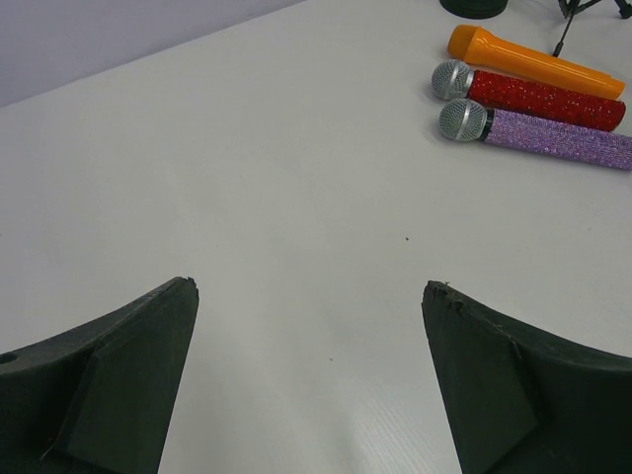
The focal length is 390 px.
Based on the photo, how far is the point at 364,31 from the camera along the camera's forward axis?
607mm

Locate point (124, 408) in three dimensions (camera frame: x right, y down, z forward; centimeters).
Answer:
(-4.6, 4.1, 9.2)

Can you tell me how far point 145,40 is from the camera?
1.884 feet

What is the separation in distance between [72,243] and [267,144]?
254 millimetres

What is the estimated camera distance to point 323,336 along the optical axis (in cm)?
37.7

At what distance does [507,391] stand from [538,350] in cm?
1.3

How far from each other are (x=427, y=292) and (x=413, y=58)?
1.723 feet

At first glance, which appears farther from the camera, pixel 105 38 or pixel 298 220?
pixel 105 38

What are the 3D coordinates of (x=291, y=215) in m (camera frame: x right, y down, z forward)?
(-0.029, -0.027, 0.444)

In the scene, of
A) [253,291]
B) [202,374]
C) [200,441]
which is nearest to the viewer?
[200,441]

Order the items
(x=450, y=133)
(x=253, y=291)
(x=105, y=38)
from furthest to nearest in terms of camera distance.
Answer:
1. (x=105, y=38)
2. (x=450, y=133)
3. (x=253, y=291)

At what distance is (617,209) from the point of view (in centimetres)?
43.9

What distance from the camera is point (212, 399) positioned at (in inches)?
13.80

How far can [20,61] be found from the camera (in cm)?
51.4

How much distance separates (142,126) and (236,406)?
381 millimetres

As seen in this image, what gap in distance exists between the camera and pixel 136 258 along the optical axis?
422 millimetres

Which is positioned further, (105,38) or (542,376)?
(105,38)

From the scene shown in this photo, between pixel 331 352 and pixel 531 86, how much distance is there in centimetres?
41.2

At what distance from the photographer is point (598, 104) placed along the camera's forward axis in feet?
1.542

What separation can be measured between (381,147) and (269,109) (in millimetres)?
163

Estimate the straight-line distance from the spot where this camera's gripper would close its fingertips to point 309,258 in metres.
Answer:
0.268

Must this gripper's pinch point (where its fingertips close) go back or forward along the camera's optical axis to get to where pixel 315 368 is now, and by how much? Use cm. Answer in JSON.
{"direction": "forward", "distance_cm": 21.3}

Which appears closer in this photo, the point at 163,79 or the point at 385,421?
the point at 385,421

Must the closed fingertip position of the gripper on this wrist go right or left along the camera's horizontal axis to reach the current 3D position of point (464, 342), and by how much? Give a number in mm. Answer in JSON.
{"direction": "right", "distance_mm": 45}

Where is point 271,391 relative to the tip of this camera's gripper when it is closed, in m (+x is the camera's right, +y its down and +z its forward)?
(-0.038, 0.121, 0.204)

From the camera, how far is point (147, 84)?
55.7 cm

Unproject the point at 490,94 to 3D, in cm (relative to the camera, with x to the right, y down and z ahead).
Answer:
(22.1, -18.5, 49.1)
